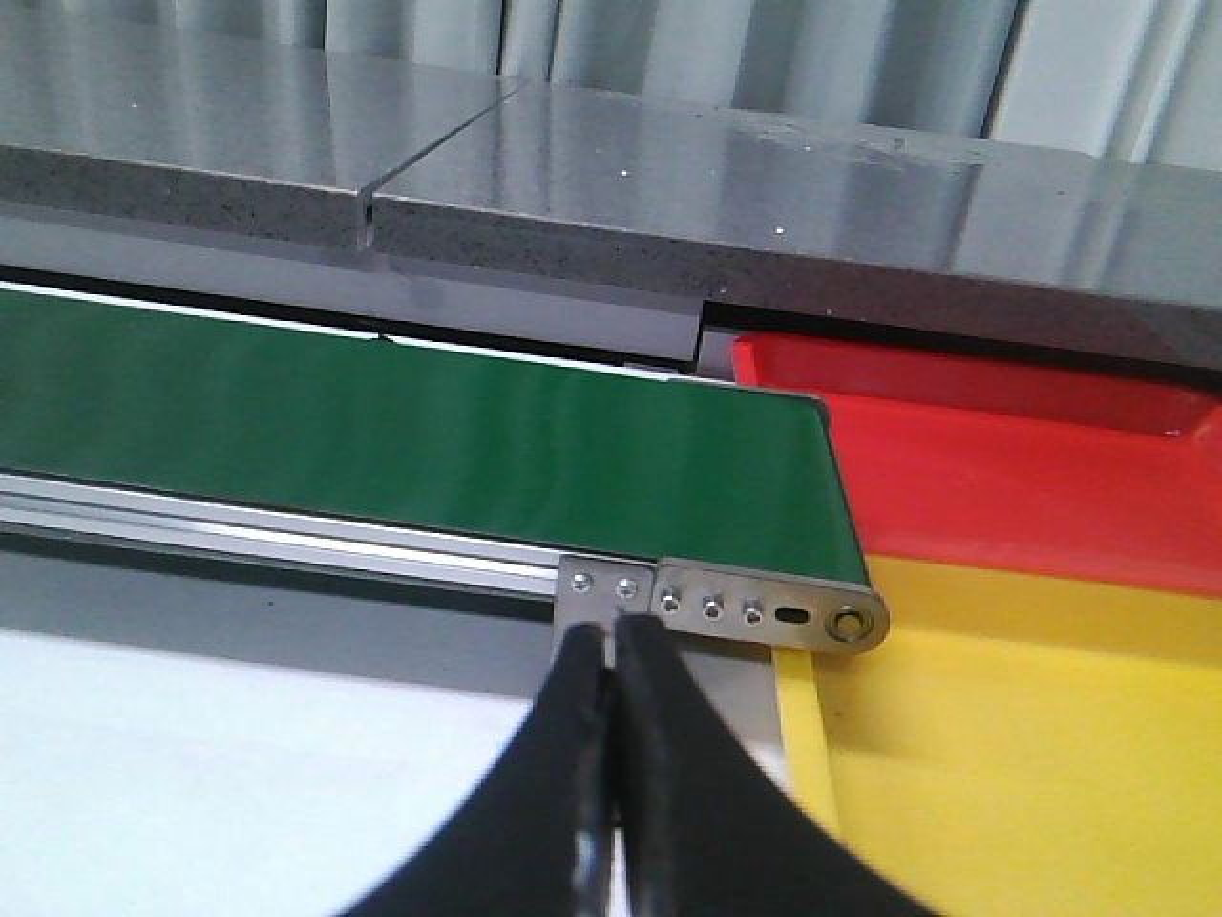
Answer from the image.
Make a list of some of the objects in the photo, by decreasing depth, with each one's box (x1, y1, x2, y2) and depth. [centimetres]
1. red tray: [733, 334, 1222, 596], 57.0 cm
2. yellow tray: [775, 556, 1222, 917], 35.8 cm

